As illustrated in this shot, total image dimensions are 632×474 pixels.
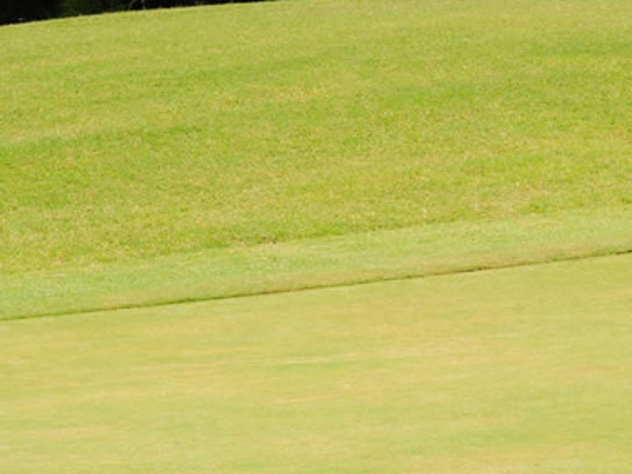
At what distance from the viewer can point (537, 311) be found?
22.0 meters

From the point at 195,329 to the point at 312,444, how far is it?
832cm

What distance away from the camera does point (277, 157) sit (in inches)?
1640

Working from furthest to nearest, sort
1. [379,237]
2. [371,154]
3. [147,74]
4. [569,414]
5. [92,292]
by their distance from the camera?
1. [147,74]
2. [371,154]
3. [379,237]
4. [92,292]
5. [569,414]

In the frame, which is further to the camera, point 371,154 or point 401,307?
point 371,154

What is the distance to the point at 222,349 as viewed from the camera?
20314mm

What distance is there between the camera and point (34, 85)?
1927 inches

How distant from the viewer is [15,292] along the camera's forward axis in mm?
30066

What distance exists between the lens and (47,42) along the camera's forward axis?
54.7m

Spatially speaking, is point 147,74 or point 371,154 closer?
point 371,154

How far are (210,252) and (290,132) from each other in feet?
30.3

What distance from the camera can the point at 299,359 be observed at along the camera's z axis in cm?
1920

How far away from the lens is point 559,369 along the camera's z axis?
56.7 feet

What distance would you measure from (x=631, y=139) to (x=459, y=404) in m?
26.7

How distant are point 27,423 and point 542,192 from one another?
2260cm

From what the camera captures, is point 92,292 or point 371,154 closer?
point 92,292

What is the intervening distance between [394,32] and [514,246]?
21277 mm

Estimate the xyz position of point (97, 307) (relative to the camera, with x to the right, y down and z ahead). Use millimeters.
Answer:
(-1489, 483, 26739)

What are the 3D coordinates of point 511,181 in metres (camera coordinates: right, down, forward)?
(1.95, -0.56, 39.09)

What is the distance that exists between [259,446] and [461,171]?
26.0 metres

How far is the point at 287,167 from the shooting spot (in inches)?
1612

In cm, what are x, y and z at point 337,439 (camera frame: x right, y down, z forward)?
(8, 74, 1422)

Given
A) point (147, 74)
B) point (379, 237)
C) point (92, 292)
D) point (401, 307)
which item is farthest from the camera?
point (147, 74)
